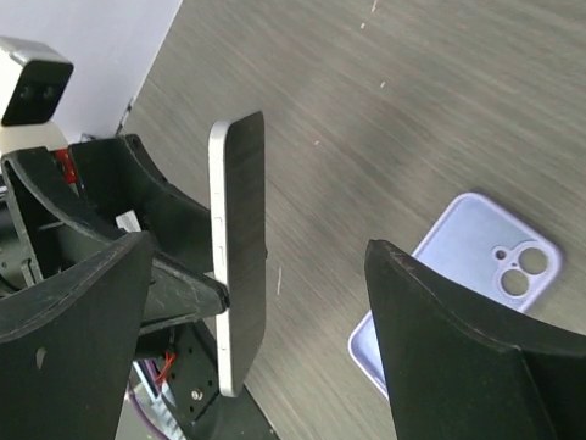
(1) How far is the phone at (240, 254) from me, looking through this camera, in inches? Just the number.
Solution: 9.2
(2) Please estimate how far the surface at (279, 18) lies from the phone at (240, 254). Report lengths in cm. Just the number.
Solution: 28.8
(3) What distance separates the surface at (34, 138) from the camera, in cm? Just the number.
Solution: 25.7
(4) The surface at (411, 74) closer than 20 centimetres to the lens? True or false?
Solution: False
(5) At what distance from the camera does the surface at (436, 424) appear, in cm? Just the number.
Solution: 9.2
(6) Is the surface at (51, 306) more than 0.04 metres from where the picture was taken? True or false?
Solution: True
